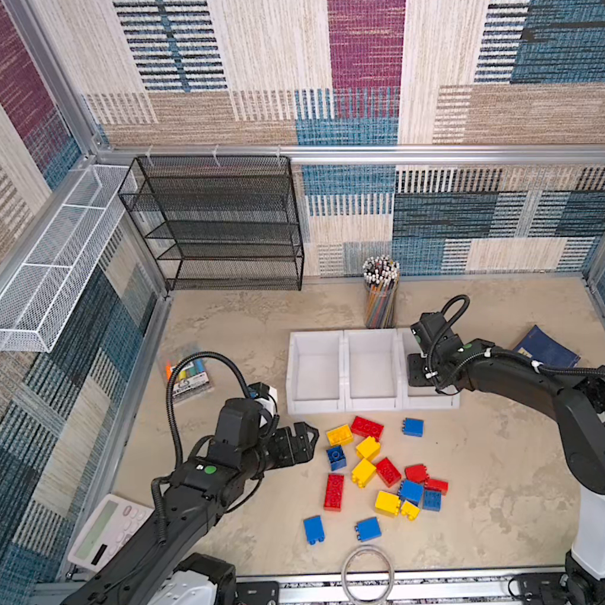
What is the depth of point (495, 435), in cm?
94.2
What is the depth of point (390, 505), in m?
0.827
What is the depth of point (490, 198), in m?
1.091
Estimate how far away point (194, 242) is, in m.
1.165
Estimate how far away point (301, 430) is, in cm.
76.2
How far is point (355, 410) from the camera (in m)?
0.942
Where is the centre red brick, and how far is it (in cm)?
(385, 470), 88.4 cm
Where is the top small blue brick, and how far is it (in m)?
(410, 427), 0.945 m
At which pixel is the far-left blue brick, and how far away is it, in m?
(314, 529), 0.818 m
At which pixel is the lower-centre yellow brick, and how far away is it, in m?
(365, 470), 0.871 m
